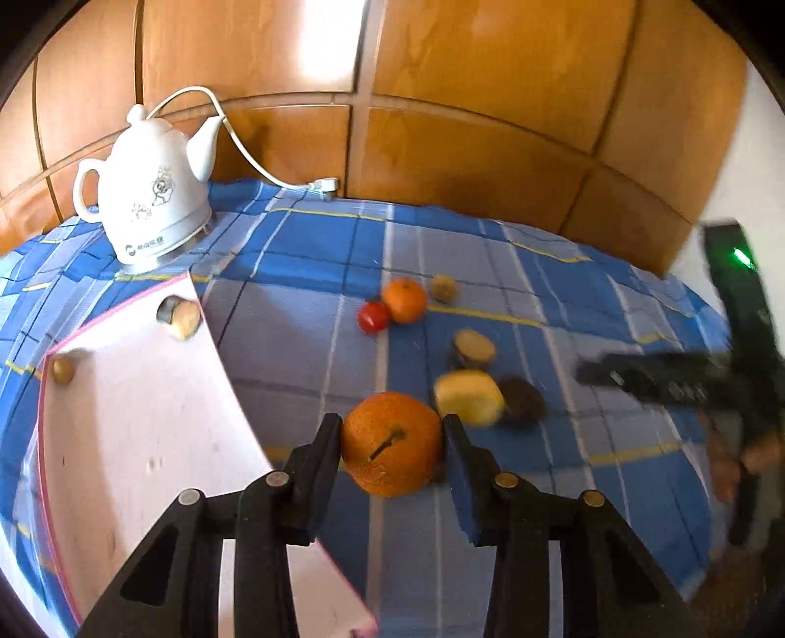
[request] Along the camera's left-right direction, which way would the red tomato located at (374, 317) have to move to get closer to the white electric kettle: right or left?
(1) left
(2) right
[reply] 1
[request] Which way would a fan aimed from the red tomato located at (374, 317) at the white electric kettle push the air, right or left as seen by the camera?
(1) left
(2) right
[reply] 1
[request] If someone said the large orange located at (391, 444) is farther from the camera than the small brown fruit located at (444, 288), would they be right or wrong?
(1) right
(2) wrong
[reply] 2
[request] With a depth crop keeping only points farther than some threshold, which of the large orange located at (391, 444) or the small brown fruit located at (444, 288) could be kept while the other is removed?
(1) the large orange
(2) the small brown fruit
[reply] 2
